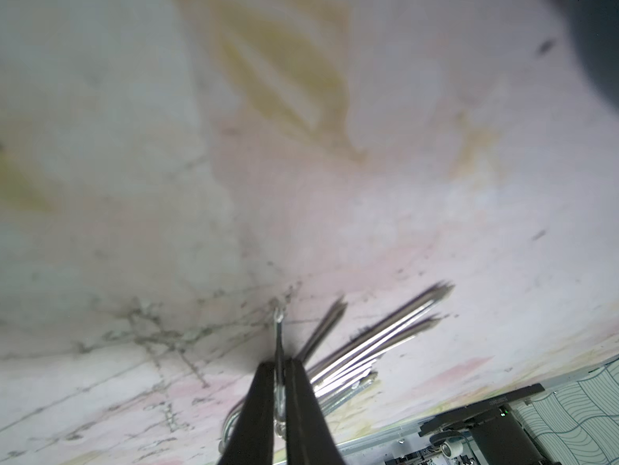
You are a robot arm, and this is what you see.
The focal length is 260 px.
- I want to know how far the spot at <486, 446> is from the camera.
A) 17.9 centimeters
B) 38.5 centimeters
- B) 38.5 centimeters
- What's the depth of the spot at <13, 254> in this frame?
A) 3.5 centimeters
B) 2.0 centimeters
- A) 3.5 centimeters
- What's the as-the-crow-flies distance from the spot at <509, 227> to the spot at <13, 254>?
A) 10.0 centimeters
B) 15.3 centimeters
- A) 10.0 centimeters
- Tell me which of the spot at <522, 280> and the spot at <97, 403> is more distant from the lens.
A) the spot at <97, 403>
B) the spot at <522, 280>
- B) the spot at <522, 280>
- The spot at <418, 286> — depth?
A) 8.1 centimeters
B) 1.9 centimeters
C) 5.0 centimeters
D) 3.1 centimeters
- A) 8.1 centimeters
